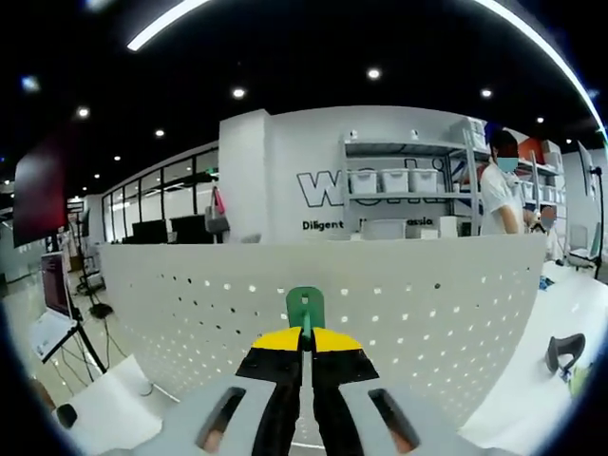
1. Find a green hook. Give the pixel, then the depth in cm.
<305, 309>, 13.3 centimetres
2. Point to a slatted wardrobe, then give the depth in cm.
Not in this picture.
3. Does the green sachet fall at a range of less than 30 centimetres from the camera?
Not in frame.
